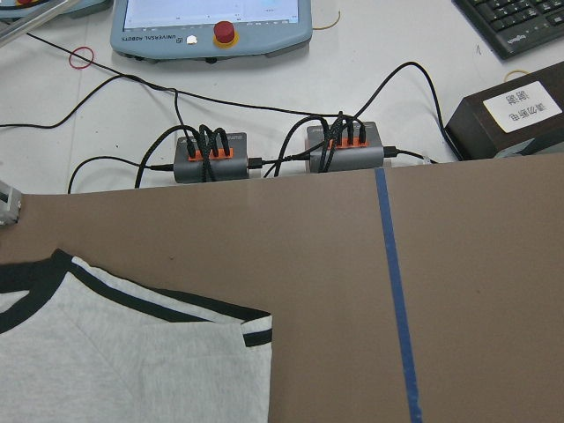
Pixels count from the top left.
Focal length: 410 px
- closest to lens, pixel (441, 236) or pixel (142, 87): pixel (441, 236)
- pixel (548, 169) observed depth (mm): 423
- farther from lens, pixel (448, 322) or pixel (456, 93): pixel (456, 93)
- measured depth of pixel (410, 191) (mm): 419
